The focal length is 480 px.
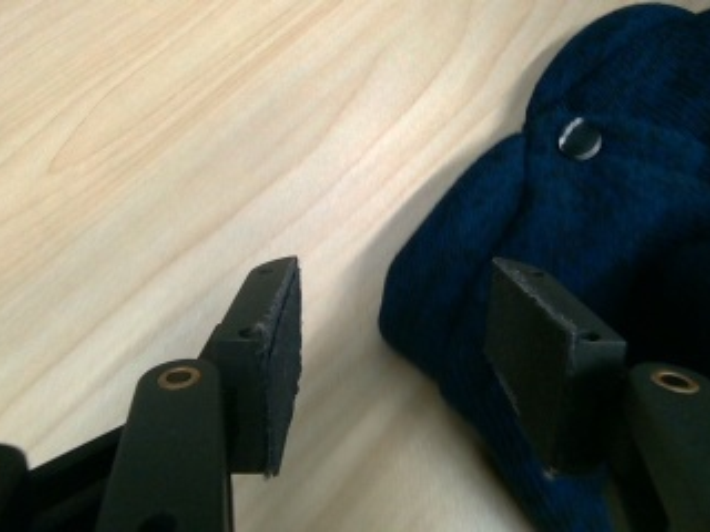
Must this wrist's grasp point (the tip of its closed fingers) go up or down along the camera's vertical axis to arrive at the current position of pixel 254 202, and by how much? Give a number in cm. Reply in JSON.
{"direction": "up", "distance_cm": 2.8}

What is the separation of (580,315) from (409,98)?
117mm

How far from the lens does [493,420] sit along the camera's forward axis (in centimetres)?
10.7

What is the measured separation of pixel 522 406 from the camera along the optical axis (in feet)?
0.277

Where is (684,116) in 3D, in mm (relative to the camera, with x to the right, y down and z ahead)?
(107, -48, 155)

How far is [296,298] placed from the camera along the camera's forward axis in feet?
0.328

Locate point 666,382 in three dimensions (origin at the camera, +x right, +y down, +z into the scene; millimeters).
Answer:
(44, 16, 68)

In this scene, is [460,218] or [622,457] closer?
[622,457]

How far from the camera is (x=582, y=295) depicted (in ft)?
0.413

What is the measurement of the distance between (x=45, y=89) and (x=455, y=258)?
0.149 meters

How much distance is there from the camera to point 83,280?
0.468 feet

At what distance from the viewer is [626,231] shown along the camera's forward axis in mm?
128

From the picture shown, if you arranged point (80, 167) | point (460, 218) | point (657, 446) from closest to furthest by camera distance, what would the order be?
point (657, 446) → point (460, 218) → point (80, 167)

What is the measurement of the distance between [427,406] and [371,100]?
0.104 metres

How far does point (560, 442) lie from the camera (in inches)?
2.90

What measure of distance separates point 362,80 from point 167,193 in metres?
0.078

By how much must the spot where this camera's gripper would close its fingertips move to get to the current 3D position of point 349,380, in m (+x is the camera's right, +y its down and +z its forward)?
(-0.011, 0.025, 0.025)

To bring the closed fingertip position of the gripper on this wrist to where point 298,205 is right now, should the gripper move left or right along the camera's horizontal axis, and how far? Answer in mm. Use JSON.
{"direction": "left", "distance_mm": 27}

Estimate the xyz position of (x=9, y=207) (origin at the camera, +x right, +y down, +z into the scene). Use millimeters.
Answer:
(-107, -18, 149)

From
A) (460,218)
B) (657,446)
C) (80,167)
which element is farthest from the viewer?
(80,167)

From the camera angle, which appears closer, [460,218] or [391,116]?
[460,218]

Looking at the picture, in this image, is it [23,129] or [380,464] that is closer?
[380,464]

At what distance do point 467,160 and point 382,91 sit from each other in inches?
1.53

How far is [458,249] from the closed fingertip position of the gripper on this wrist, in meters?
0.025

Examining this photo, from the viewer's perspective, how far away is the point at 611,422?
0.072 meters

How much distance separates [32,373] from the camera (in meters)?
0.133

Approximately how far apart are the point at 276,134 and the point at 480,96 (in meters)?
0.074
